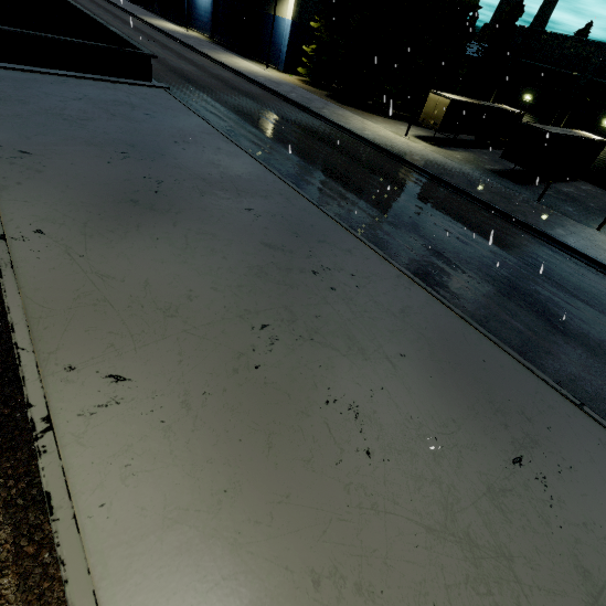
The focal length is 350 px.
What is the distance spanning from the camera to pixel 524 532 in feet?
4.49

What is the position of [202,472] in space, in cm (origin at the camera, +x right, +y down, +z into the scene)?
(-36, 61, 127)

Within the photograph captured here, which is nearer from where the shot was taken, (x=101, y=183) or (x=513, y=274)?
(x=101, y=183)

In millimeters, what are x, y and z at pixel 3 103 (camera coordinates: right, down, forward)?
(-2983, -1989, 3559)

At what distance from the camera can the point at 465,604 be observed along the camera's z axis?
1136 mm

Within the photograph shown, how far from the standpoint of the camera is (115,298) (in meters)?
1.83

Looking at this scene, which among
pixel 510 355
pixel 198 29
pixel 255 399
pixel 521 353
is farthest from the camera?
pixel 198 29

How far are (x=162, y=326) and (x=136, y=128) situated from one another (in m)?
3.13

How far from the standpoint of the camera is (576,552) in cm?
135

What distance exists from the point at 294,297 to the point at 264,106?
29152 millimetres

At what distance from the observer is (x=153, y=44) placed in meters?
38.1

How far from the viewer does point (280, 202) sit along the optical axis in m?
3.26

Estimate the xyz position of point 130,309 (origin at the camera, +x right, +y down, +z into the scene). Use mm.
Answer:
(-876, 35, 1801)

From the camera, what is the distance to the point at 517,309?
1171 centimetres

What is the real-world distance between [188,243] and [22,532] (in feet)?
14.9

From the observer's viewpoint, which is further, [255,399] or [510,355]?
[510,355]

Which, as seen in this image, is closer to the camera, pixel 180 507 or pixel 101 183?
pixel 180 507

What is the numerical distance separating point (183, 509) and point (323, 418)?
65cm

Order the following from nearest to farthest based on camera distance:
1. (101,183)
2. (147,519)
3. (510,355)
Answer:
1. (147,519)
2. (510,355)
3. (101,183)

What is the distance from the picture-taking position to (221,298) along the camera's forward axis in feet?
6.65

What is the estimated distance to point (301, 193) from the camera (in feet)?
11.6

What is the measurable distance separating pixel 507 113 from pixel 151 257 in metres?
41.7

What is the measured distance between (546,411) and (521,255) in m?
16.2
